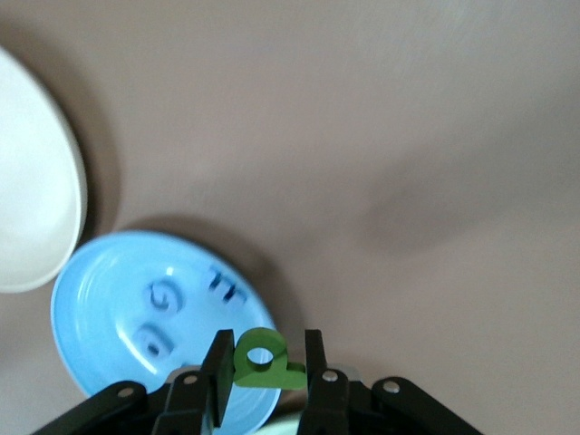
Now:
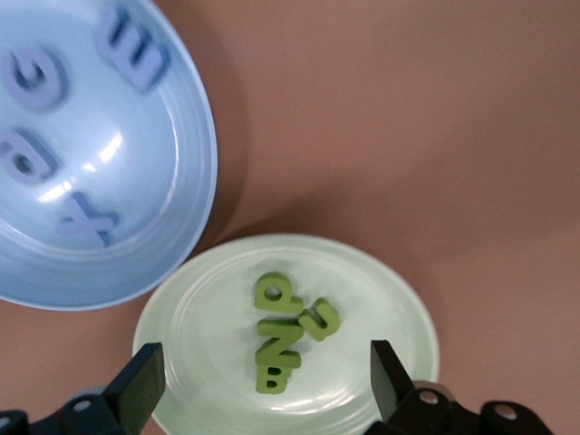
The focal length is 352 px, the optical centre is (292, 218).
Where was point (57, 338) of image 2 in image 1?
out of view
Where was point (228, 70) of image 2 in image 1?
[284, 308]
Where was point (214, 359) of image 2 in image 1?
out of view
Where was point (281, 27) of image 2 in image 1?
[321, 285]
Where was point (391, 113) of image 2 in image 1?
[407, 343]
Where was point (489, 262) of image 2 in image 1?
out of view
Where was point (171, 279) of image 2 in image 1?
out of view
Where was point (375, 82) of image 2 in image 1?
[393, 323]
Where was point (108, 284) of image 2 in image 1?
out of view
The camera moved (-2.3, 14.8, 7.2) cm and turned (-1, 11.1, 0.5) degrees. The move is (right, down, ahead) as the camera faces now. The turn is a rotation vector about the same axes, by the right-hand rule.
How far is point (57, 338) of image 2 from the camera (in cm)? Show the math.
In image 1: out of view, so can't triangulate
Depth ≈ 25.3 cm
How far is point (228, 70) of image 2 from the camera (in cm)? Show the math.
In image 1: (284, 308)
Lens distortion: small
Without the rotation = (284, 308) rotated by (1, -11.1, -0.5) degrees = (216, 304)
Shift in y = 304 - 70 = 234 px
Pixels from centre = 304 - 218 = 86 px
Depth = (focal length * move down - pixels from centre * move ahead) / shift = (352 * 14.8 - 86 * 7.2) / 234 = (5209.6 - 619.2) / 234 = 4590.4 / 234 = 19.6 cm
